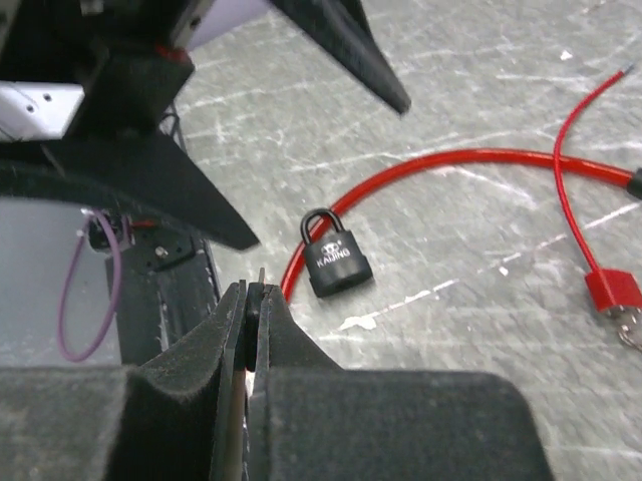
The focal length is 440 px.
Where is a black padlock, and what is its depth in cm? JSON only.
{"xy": [335, 260], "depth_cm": 40.7}
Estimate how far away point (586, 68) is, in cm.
44.3
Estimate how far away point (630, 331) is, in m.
0.328
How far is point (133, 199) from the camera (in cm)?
17.4
